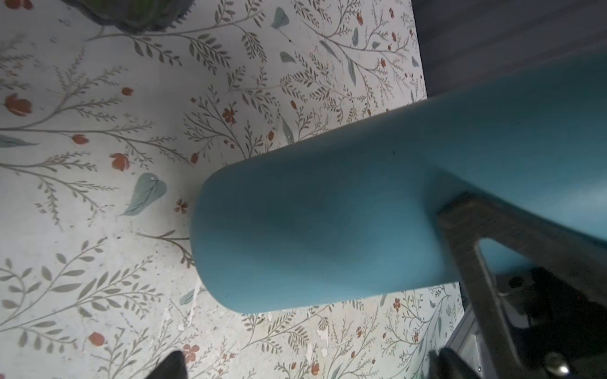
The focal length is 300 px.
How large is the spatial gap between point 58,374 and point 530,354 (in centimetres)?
23.0

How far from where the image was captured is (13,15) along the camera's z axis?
0.571 feet

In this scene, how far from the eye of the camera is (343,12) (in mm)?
415

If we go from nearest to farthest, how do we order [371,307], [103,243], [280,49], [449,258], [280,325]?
1. [449,258]
2. [103,243]
3. [280,325]
4. [280,49]
5. [371,307]

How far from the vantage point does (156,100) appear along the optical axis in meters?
0.225

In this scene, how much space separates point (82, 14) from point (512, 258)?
26.7 centimetres

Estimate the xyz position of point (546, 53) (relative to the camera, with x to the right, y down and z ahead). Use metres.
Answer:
(0.421, -0.220, 0.515)

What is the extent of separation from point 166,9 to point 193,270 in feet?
0.557

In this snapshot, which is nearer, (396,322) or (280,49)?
(280,49)

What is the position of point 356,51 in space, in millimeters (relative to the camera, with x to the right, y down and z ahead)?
(77, -185, 431)

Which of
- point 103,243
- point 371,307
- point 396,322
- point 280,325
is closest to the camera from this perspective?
point 103,243

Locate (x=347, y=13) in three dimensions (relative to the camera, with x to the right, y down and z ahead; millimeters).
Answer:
(62, -230, 422)

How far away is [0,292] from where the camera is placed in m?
0.158

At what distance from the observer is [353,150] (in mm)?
123

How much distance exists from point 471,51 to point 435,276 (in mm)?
621

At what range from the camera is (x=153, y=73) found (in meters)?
0.226

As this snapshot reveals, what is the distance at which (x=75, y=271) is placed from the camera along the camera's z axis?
18.1 cm

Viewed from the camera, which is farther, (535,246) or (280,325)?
(280,325)

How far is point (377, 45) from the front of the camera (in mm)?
475

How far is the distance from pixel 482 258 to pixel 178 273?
0.199 m

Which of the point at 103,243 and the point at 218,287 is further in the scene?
the point at 103,243

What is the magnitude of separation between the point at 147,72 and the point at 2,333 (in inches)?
6.65

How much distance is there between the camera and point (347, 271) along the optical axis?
0.128 metres
